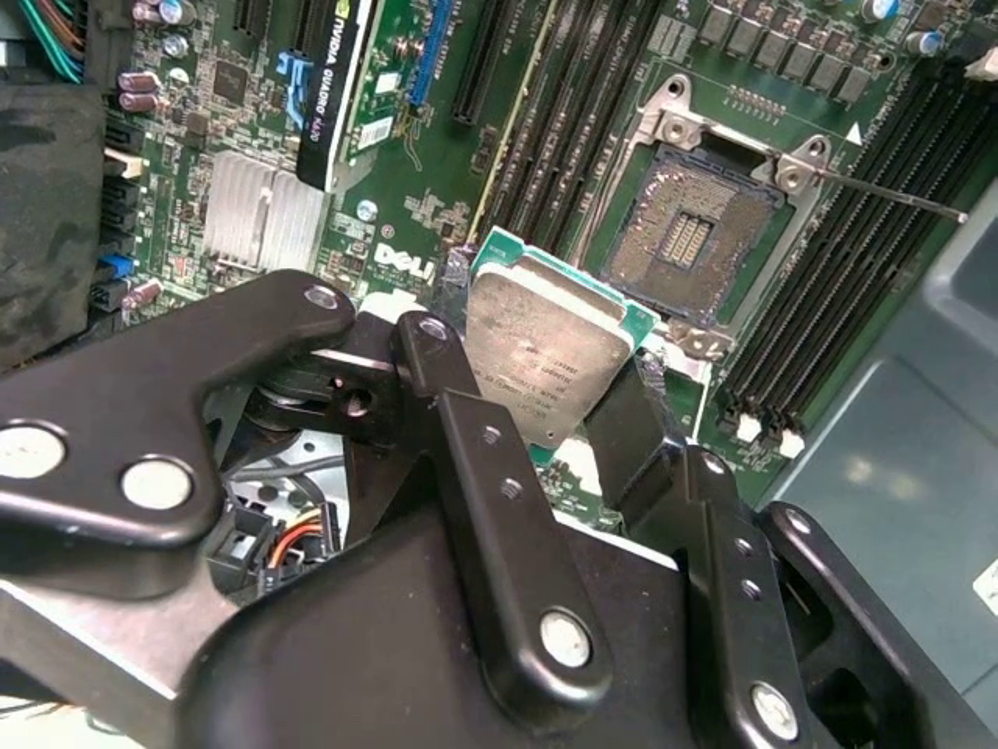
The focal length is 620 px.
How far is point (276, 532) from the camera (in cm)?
26.2
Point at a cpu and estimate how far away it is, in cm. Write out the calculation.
Pixel: (549, 348)
Endpoints: (468, 289), (604, 394)
Size in the image = sqrt((604 - 468)^2 + (394 - 289)^2) = 172 px
Real size ≈ 4.3 cm
Distance = focal length * real size / size in the image = 620 * 4.3 / 172 = 15.5 cm
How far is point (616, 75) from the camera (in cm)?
21.5
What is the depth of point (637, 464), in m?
0.131
